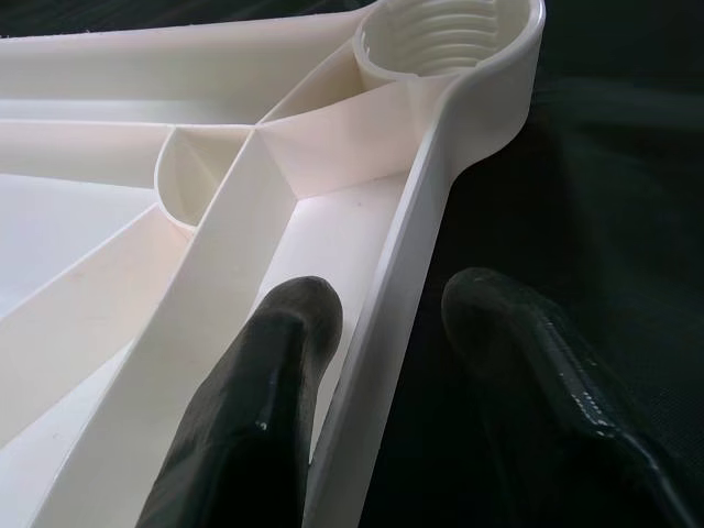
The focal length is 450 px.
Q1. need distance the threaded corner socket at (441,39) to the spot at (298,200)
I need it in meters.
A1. I get 0.078 meters.

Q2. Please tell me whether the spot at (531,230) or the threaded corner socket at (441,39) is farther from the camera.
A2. Probably the threaded corner socket at (441,39).

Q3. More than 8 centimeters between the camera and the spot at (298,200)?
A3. Yes.

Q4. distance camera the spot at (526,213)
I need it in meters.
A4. The spot at (526,213) sits about 0.140 meters away.

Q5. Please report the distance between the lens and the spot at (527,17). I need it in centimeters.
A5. Maybe 14.0 centimeters.

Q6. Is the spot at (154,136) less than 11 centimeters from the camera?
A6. No.

